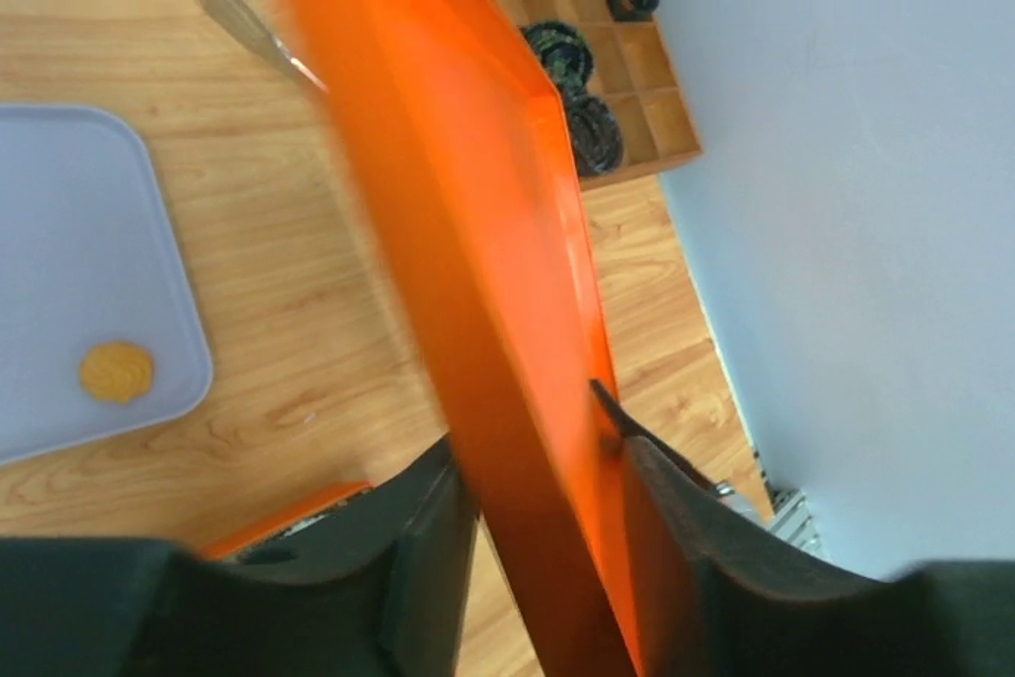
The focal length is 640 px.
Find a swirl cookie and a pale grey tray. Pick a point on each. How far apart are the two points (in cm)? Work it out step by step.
Swirl cookie: at (116, 367), depth ≈ 41.6 cm
Pale grey tray: at (47, 256), depth ≈ 40.8 cm
Gap in the image plane ≈ 8.2 cm
Depth gap = 41.6 − 40.8 = 0.8 cm
Total distance = √(gap in the image plane² + depth gap²) = √(8.2² + 0.8²) = 8.2 cm
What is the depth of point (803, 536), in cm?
89.1
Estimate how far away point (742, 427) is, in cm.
84.6
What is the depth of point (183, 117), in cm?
47.5
